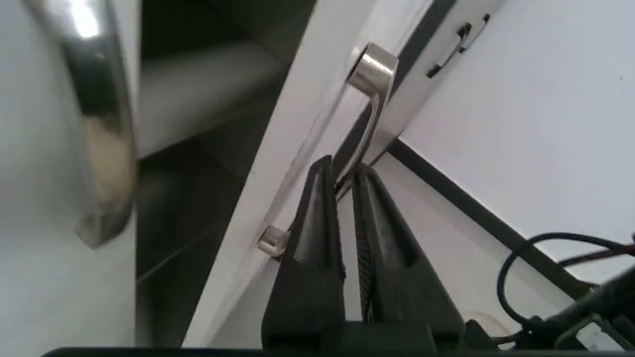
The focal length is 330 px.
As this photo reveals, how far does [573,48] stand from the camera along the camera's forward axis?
2.195 ft

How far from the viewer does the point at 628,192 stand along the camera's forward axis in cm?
72.8

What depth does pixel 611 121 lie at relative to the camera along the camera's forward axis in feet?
2.291

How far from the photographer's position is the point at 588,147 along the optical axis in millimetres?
735

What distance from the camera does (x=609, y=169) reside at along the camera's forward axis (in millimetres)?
741

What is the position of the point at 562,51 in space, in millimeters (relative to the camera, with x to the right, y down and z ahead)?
(528, -278, 680)

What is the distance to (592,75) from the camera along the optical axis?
0.674m

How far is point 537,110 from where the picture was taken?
744mm

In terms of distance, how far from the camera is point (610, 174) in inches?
29.17

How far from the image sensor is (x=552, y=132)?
751 mm

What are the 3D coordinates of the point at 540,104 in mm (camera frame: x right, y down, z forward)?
(520, -177, 736)
